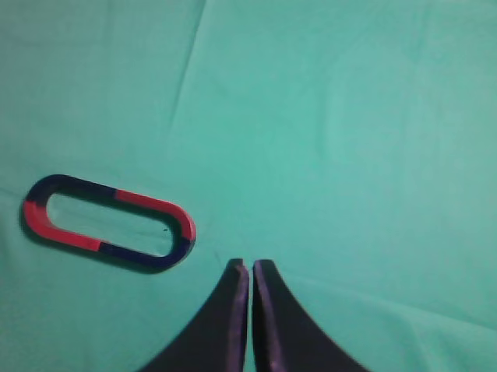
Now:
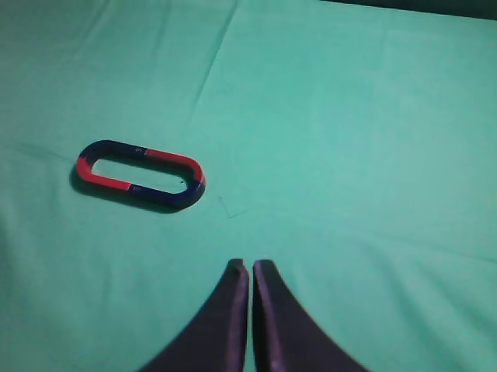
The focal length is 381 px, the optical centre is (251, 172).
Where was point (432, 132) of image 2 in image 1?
[477, 167]
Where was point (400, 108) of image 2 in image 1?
[440, 129]
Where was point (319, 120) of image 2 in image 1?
[338, 142]
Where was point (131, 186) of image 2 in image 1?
[101, 245]
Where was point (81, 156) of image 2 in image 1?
[29, 200]
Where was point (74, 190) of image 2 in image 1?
[27, 238]
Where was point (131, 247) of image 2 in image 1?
[110, 318]
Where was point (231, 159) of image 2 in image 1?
[227, 196]
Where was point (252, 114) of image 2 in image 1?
[251, 130]
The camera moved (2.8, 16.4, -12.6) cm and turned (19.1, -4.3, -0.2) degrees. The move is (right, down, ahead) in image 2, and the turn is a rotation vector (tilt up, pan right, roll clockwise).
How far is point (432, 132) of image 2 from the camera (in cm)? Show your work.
In image 1: (477, 167)
Lens distortion: small
With the camera's turn undone = (477, 167) rotated by (-19.1, 4.3, 0.2) degrees = (532, 303)
Parallax in y = 303 − 132 = 171 px
Pixels from centre = 303 − 172 = 131 px
Depth = (focal length × move down − pixels from centre × move ahead) / parallax = (381 × 16.4 − 131 × (-12.6)) / 171 = (6248.4 − (-1650.6)) / 171 = 7899 / 171 = 46.2 cm
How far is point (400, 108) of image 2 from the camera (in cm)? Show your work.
In image 1: (440, 129)
Lens distortion: small
With the camera's turn undone = (440, 129) rotated by (-19.1, 4.3, 0.2) degrees = (481, 259)
Parallax in y = 259 − 108 = 151 px
Pixels from centre = 259 − 172 = 87 px
Depth = (focal length × move down − pixels from centre × move ahead) / parallax = (381 × 16.4 − 87 × (-12.6)) / 151 = (6248.4 − (-1096.2)) / 151 = 7344.6 / 151 = 48.6 cm
